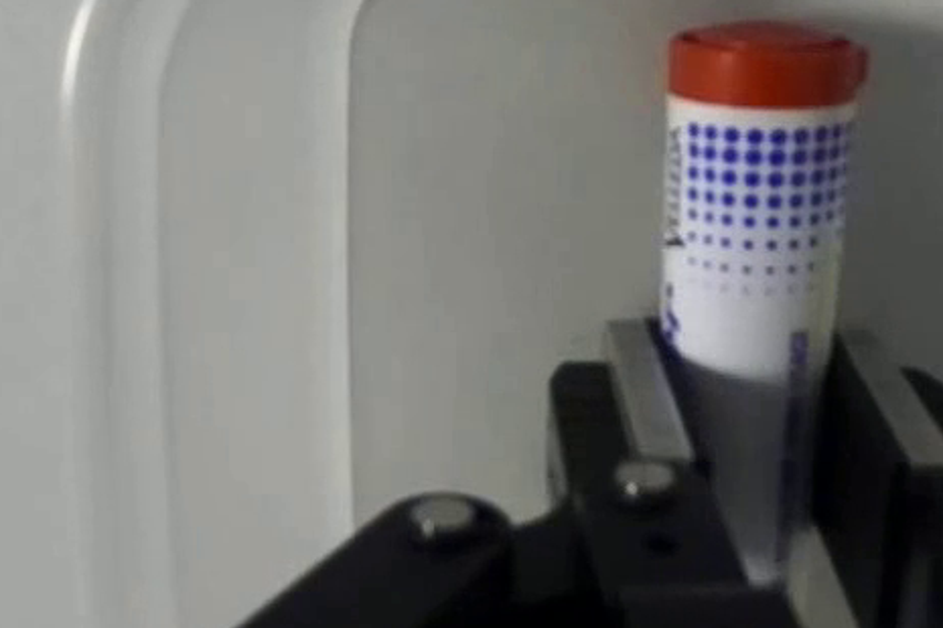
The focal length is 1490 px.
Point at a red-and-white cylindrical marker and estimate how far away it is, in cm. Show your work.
Location: (763, 75)
Edge pixels: (662, 288), (833, 309)
Apparent span = sqrt((833 - 662)^2 + (309 - 288)^2) = 172 px
Real span: about 1.8 cm
Distance = focal length * real span / apparent span = 1490 * 1.8 / 172 = 15.6 cm
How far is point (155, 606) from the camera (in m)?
0.20
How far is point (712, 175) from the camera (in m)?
0.16
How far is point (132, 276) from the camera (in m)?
0.18
